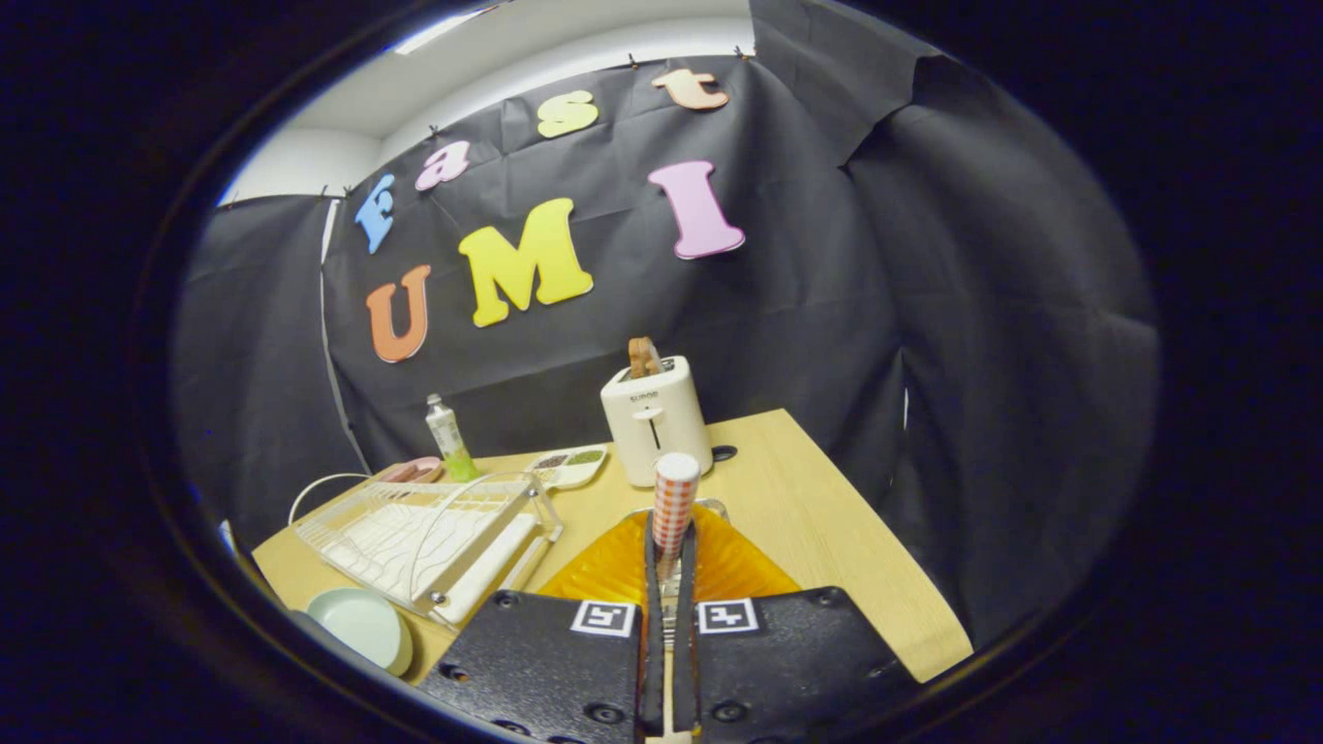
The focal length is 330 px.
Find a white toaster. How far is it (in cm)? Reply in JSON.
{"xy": [649, 404], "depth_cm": 40.5}
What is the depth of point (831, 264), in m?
0.67
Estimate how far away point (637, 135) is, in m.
0.64
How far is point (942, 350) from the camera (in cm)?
51.4
